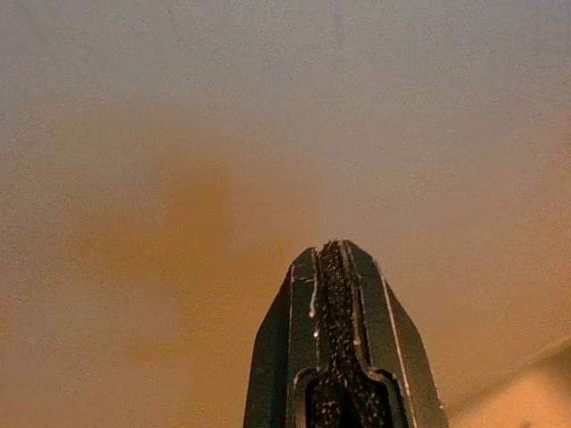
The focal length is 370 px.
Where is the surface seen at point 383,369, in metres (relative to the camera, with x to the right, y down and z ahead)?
(0.017, 0.027, 0.064)

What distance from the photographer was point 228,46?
11.7cm

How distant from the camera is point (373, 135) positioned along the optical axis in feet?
0.530

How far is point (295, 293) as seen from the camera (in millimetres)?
82

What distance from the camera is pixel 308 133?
147mm

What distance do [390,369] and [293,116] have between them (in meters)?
0.102

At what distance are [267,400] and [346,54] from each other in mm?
118

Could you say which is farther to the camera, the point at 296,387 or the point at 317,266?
the point at 317,266

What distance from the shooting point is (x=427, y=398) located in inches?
2.53

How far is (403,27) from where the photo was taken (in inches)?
5.29

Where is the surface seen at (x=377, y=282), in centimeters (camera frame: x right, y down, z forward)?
(2.0, 1.5, 8.1)

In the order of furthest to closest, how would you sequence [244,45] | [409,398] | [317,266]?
[244,45] → [317,266] → [409,398]

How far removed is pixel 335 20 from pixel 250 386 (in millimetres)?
116

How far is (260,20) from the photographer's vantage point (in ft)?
0.378

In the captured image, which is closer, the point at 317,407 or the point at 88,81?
the point at 317,407

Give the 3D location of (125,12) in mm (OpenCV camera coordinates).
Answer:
(-46, -56, 102)

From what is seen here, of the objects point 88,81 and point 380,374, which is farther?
point 88,81

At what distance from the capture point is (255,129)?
0.447 feet

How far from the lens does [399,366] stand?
0.214ft

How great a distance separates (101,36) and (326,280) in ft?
0.305

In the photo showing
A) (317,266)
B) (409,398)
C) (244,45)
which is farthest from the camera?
(244,45)

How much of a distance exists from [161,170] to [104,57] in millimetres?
39
